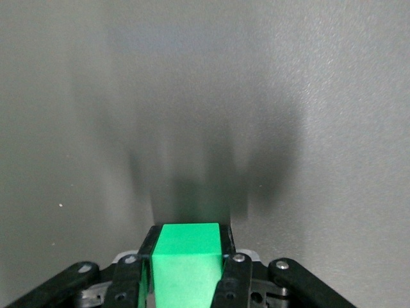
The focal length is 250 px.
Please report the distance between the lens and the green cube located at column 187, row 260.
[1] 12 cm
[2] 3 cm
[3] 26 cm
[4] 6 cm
[1]
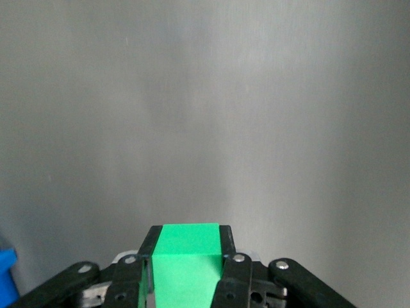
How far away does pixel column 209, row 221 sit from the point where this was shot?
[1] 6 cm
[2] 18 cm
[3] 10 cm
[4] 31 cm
[4]
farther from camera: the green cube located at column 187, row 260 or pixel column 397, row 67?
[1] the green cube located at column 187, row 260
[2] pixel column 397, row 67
[2]
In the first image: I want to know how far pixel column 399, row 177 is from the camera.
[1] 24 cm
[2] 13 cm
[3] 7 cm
[2]
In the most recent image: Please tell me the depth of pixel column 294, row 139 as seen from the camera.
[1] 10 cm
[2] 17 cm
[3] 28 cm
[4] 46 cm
[3]
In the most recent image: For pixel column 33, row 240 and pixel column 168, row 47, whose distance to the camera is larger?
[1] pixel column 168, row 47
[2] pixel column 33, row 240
[2]
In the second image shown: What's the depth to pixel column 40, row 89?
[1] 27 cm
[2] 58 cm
[1]
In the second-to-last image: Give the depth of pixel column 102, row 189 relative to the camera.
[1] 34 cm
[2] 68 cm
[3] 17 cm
[3]
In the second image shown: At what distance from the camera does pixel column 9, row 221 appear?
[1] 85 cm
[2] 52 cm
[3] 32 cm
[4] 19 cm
[3]
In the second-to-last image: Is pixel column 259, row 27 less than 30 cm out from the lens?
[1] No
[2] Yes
[2]
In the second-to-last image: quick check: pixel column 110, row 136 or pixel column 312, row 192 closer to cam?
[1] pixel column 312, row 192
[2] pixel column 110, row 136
[1]
